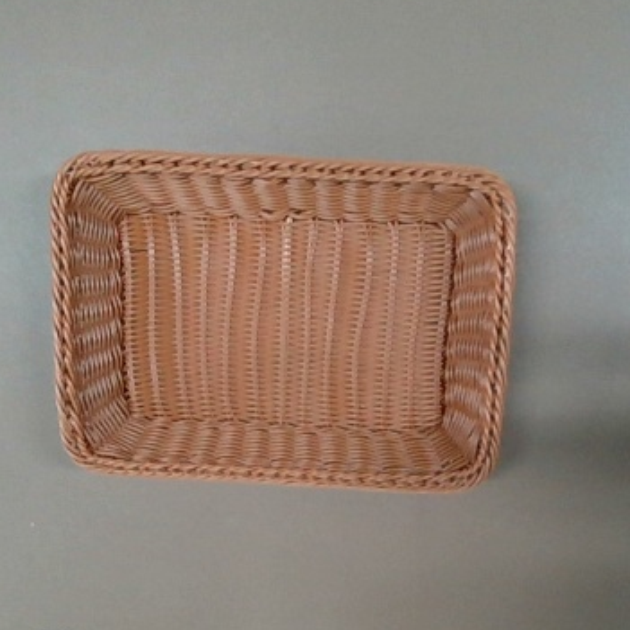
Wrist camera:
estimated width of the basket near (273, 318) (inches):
9.5
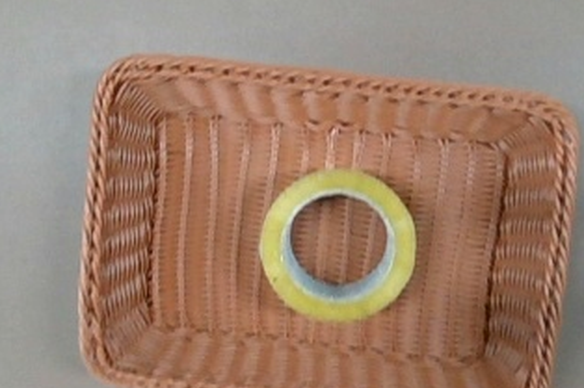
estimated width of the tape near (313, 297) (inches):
4.4
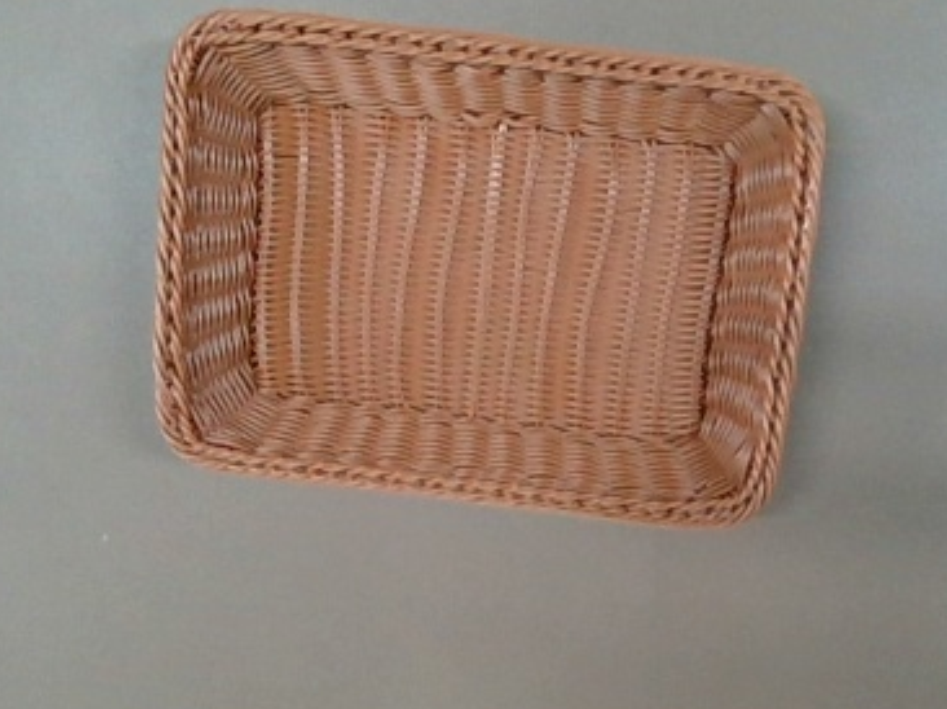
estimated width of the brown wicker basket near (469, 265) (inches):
9.5
